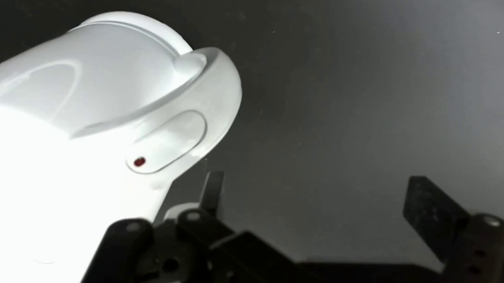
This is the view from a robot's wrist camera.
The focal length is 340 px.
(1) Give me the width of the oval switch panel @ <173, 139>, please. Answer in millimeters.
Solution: It measures about 17 millimeters.
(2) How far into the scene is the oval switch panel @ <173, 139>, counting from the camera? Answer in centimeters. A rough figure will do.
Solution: That's 15 centimeters.
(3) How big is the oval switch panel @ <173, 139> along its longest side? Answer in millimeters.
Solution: It's 40 millimeters long.
